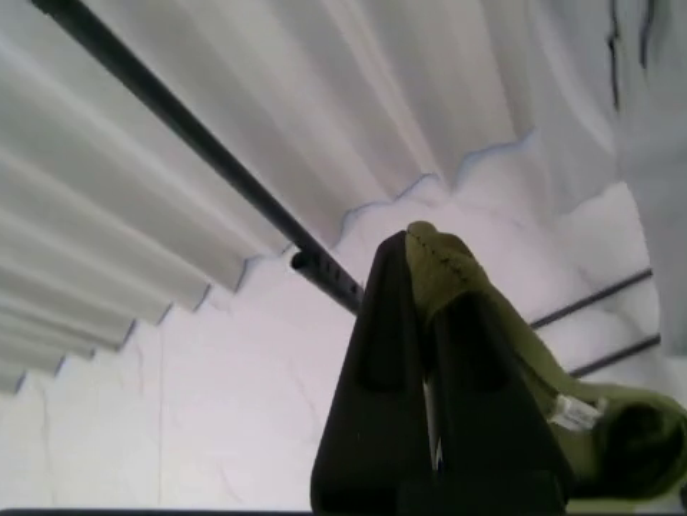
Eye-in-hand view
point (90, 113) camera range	106.8 cm
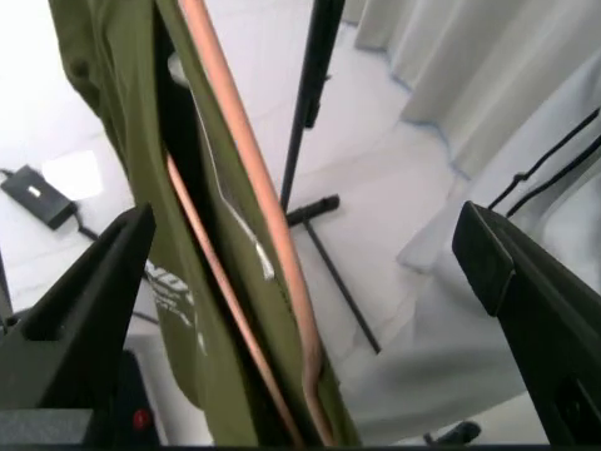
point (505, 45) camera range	112.5 cm
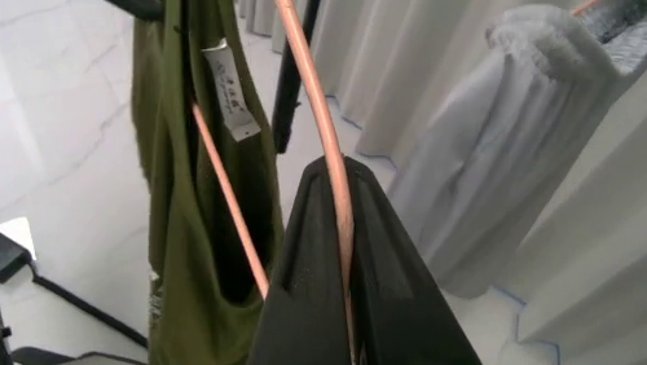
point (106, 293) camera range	108.0 cm
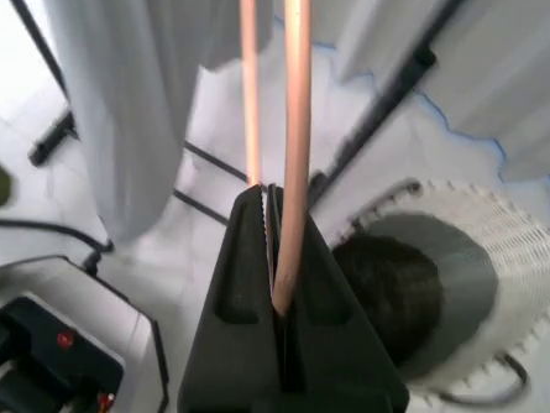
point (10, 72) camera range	115.8 cm
